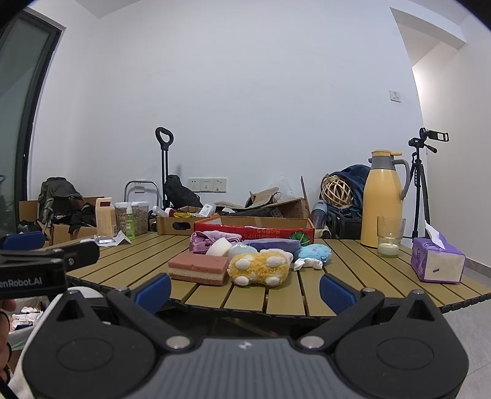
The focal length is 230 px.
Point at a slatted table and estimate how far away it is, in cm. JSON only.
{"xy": [335, 266], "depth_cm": 47.9}
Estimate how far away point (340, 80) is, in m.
1.20
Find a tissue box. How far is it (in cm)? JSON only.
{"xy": [437, 264], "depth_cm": 31.6}
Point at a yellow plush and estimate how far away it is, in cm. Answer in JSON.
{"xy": [260, 268], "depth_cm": 36.7}
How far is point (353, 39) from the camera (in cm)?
112.6
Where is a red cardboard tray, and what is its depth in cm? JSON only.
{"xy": [255, 230], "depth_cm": 58.3}
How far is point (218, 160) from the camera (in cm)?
137.5
